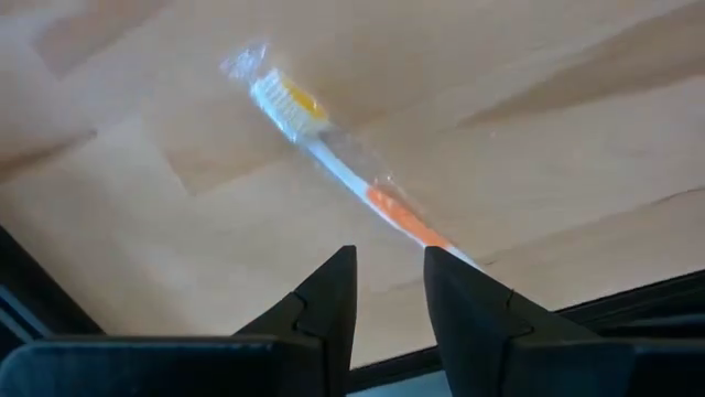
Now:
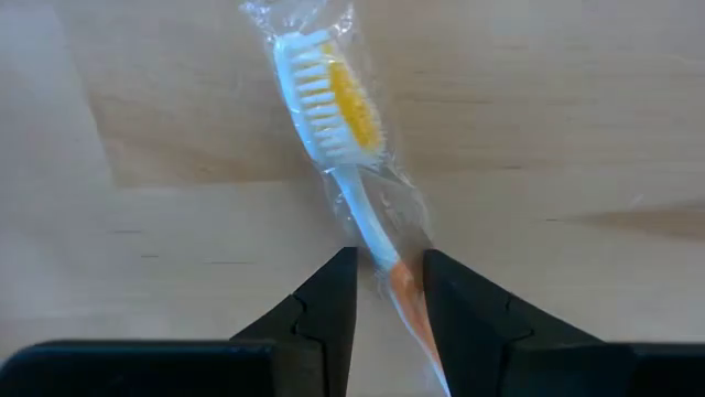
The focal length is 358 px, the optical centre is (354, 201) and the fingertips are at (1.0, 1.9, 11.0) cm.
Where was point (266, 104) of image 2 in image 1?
[259, 121]
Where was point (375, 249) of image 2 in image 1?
[350, 184]
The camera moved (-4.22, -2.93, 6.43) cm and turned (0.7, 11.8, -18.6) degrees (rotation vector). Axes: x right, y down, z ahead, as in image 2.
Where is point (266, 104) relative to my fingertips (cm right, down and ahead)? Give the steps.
Match in image 1: (259, 121)
Lens distortion: small
With the camera's turn undone = (259, 121) rotated by (-0.7, -11.8, 18.6) degrees = (209, 80)
Parallax in x = 209 - 266 = -57 px
Pixels from centre = 209 - 354 = -145 px
Depth = (focal length * move right - pixels from centre * move ahead) / parallax = (358 * (-4.22) - (-145) * 6.43) / (-57) = (-1510.76 - (-932.35)) / (-57) = -578.41 / (-57) = 10.1 cm
Right of the camera = (x - centre x) * depth / focal length = (266 - 354) * 10.1 / 358 = -2.5 cm
Down from the camera = (y - centre y) * depth / focal length = (104 - 201) * 10.1 / 358 = -2.7 cm
From the fingertips = (right, down, depth) - fingertips = (-2.5, -2.7, 10.1) - (1.0, 1.9, 11.0) = (-3.5, -4.6, -0.9) cm
Is that point where the fingertips would close? no
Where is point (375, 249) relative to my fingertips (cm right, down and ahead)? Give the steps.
Match in image 1: (350, 184)
Lens distortion: small
With the camera's turn undone = (350, 184) rotated by (-0.7, -11.8, 18.6) degrees = (281, 176)
Parallax in x = 281 - 375 = -94 px
Pixels from centre = 281 - 354 = -73 px
Depth = (focal length * move right - pixels from centre * move ahead) / parallax = (358 * (-4.22) - (-73) * 6.43) / (-94) = (-1510.76 - (-469.39)) / (-94) = -1041.37 / (-94) = 11.1 cm
Right of the camera = (x - centre x) * depth / focal length = (375 - 354) * 11.1 / 358 = 0.7 cm
Down from the camera = (y - centre y) * depth / focal length = (249 - 201) * 11.1 / 358 = 1.5 cm
From the fingertips = (right, down, depth) - fingertips = (0.7, 1.5, 11.1) - (1.0, 1.9, 11.0) = (-0.3, -0.4, 0.1) cm
Is that point where the fingertips would close? yes
